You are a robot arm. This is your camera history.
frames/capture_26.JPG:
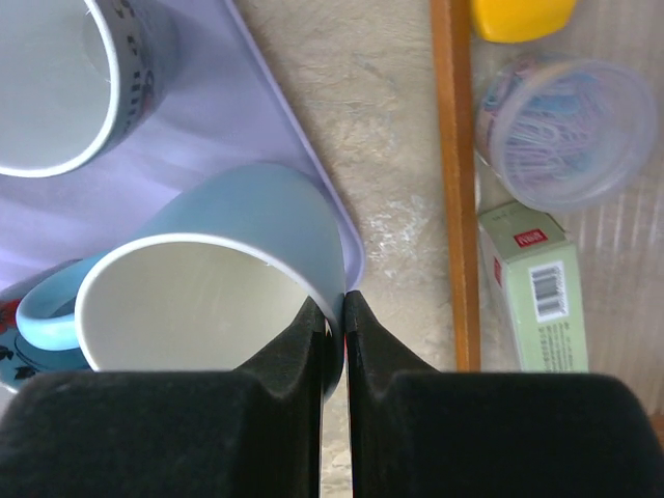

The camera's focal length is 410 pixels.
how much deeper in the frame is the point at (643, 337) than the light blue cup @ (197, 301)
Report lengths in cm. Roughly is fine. 11 centimeters
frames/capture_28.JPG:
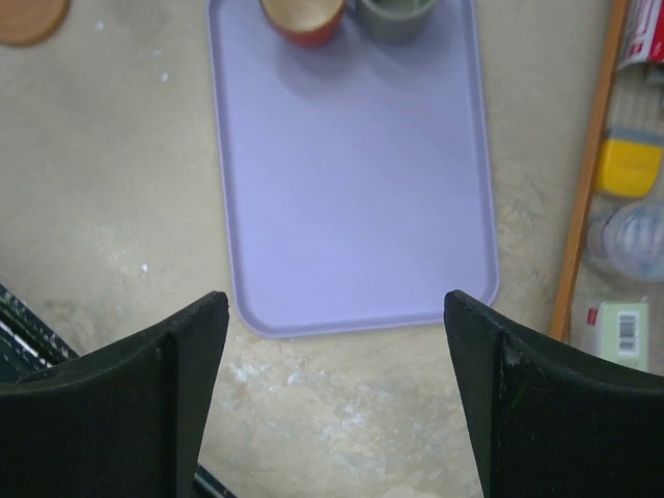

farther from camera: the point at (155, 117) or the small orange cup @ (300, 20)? the point at (155, 117)
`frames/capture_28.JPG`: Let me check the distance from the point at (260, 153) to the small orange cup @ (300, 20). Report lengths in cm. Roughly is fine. 11 centimeters
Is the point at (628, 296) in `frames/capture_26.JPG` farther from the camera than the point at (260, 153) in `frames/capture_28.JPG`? nope
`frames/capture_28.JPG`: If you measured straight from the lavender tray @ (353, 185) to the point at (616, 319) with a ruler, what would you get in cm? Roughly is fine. 22 centimeters
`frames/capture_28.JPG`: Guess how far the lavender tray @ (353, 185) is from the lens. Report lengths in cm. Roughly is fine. 35 centimeters
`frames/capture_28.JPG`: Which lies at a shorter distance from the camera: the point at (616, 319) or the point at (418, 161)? the point at (616, 319)
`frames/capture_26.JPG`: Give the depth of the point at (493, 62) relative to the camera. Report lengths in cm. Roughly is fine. 19 centimeters
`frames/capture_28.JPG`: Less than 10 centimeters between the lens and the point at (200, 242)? nope
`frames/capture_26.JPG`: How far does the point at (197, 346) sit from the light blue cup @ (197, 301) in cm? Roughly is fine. 2 centimeters
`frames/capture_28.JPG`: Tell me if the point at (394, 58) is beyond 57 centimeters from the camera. nope
